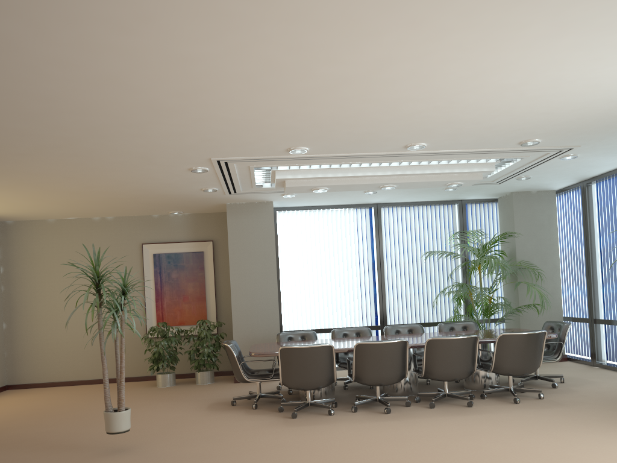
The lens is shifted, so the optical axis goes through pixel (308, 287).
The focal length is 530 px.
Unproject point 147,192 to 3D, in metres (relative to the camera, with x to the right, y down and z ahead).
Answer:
(-2.34, -1.40, 7.73)

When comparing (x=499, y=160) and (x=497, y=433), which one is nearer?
(x=497, y=433)

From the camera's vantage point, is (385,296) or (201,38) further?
(385,296)

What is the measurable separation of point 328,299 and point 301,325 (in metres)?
0.69

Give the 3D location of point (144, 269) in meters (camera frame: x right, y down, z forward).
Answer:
(-3.00, -0.35, 9.73)

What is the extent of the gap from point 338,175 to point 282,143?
4.75ft

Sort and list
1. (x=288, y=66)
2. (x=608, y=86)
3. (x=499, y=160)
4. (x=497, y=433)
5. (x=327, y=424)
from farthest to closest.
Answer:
(x=499, y=160) > (x=327, y=424) > (x=497, y=433) > (x=608, y=86) > (x=288, y=66)

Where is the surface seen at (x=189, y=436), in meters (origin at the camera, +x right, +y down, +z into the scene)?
(-1.26, 1.57, 5.61)

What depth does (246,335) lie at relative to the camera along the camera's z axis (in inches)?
354

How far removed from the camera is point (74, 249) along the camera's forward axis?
9694mm

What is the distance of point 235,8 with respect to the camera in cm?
294

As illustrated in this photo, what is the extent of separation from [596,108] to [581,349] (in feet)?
18.0

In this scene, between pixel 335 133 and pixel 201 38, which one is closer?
pixel 201 38

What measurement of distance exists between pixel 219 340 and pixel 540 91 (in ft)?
21.4

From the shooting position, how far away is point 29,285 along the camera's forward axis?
963 cm

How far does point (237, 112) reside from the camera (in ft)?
15.1

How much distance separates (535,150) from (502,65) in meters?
2.86

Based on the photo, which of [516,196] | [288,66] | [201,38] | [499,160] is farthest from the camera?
[516,196]

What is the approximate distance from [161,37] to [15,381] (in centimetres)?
836

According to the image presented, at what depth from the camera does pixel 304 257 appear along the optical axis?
984 centimetres

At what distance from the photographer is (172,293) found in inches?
385

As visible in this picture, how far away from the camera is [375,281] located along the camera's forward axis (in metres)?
9.98

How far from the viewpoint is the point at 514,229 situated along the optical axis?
30.8ft
